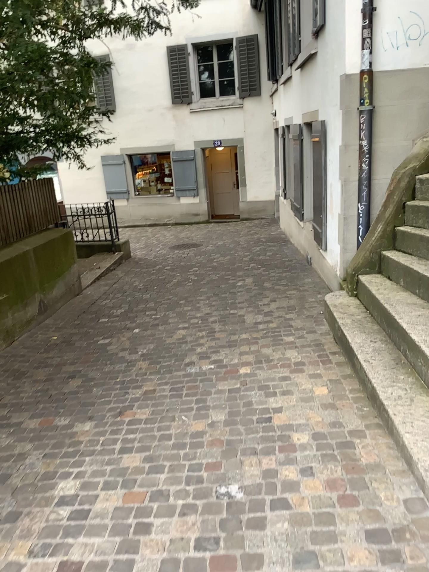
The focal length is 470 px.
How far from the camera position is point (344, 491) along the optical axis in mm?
2123

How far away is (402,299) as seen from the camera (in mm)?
3486

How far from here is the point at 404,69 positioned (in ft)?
13.7

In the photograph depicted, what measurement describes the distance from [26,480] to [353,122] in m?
3.80

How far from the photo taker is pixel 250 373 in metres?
3.45

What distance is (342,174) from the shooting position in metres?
4.53

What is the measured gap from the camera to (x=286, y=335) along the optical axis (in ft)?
13.5

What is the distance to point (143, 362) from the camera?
12.7 ft

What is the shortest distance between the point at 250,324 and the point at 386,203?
1.64 m

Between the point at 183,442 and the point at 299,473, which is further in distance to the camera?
the point at 183,442

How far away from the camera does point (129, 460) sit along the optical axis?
8.41 feet

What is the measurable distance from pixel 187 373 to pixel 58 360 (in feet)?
4.20

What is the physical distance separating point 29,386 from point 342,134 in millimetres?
3508

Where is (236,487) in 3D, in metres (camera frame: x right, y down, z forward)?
(0.11, 0.98, 2.24)

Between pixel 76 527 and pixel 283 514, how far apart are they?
92cm

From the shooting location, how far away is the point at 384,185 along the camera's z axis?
4.43 meters

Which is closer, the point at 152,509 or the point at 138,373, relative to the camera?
the point at 152,509

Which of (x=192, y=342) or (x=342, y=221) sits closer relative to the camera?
(x=192, y=342)

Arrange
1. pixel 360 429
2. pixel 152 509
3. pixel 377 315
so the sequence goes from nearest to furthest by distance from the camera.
pixel 152 509 → pixel 360 429 → pixel 377 315

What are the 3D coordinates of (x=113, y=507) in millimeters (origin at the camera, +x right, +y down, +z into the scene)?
(-462, 1055, 2201)

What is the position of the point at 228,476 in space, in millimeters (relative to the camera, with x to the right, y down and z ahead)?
(71, 963, 2330)

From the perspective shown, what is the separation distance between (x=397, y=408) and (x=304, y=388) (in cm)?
71

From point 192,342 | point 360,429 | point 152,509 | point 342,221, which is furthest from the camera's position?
point 342,221
